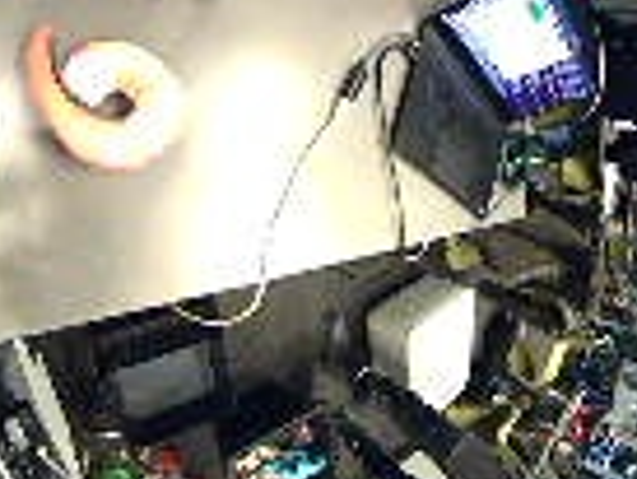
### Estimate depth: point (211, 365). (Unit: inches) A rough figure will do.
Somewhere near 45in.

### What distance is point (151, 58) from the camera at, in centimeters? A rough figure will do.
28cm from the camera.

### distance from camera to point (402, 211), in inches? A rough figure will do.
22in, roughly.

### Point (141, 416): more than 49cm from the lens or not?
yep

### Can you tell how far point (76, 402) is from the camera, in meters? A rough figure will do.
I'd estimate 0.87m.

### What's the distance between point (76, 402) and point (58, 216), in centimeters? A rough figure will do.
Somewhere around 95cm.

